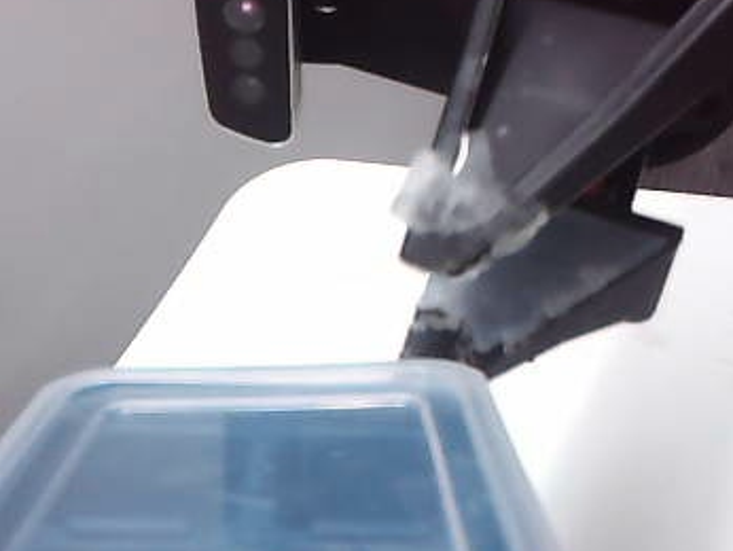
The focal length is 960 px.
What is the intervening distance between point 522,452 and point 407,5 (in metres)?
0.219

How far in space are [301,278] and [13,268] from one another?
0.403 m

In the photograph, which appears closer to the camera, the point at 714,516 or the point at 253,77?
the point at 253,77

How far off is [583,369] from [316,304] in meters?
0.142

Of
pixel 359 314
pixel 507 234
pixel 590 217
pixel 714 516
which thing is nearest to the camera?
pixel 507 234

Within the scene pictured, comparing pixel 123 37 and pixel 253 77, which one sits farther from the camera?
pixel 123 37

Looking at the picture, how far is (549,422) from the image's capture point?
0.399 m

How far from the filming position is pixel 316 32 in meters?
0.239

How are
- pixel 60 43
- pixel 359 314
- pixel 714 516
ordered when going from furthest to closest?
pixel 60 43 → pixel 359 314 → pixel 714 516

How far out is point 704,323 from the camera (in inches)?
16.83

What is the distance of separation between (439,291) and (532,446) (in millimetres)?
203

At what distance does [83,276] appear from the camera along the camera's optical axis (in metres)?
0.889

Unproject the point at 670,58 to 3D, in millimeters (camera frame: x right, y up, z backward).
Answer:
(55, 39, -183)

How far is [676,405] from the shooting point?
393 mm

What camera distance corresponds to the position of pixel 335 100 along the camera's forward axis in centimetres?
120.8

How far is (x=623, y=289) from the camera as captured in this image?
221 mm

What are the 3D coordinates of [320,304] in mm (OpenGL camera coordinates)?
(-23, -15, -491)

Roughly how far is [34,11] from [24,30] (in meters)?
0.019

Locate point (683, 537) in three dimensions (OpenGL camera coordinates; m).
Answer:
(0.113, -0.094, -0.345)

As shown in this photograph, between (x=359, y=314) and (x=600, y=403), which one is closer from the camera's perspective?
(x=600, y=403)

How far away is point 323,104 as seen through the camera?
1.183m

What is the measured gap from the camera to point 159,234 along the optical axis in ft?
3.193

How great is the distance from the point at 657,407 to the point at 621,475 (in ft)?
0.128
